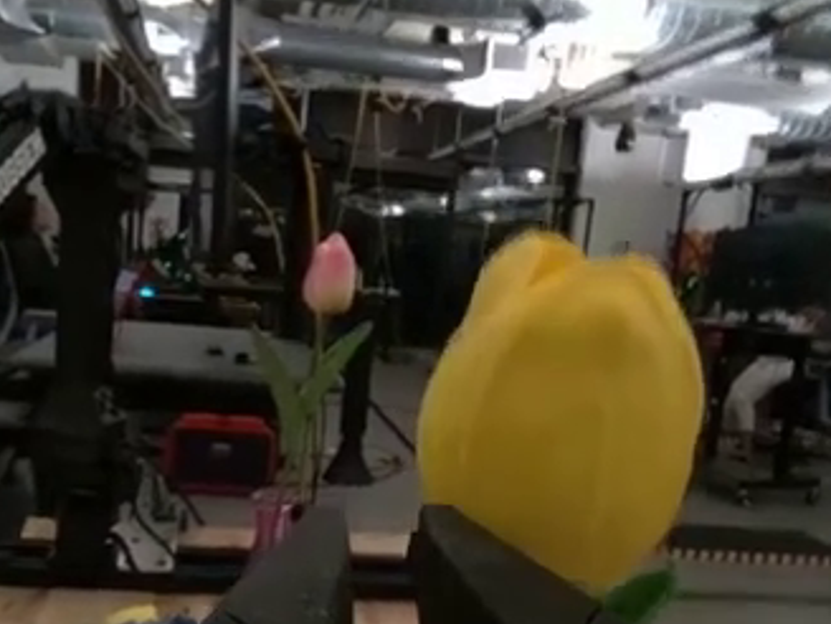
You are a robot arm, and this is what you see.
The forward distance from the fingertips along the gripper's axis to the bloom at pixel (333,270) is 40.3 cm.
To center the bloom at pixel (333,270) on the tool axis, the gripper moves 0.3 cm right and 4.9 cm down.
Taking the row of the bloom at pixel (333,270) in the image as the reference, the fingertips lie below it.
